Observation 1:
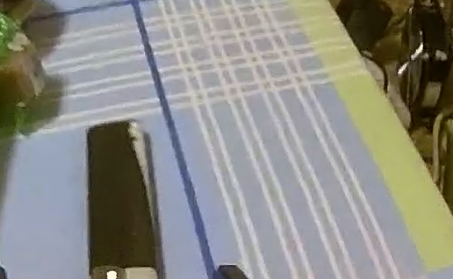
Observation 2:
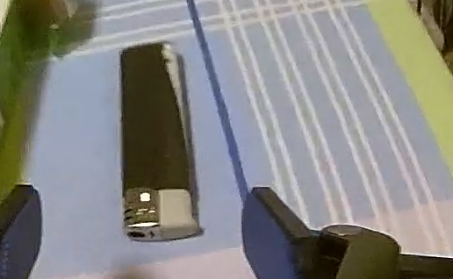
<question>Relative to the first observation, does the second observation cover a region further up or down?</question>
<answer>down</answer>
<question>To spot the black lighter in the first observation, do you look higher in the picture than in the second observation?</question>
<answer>no</answer>
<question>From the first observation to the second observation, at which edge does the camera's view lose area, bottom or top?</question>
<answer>top</answer>
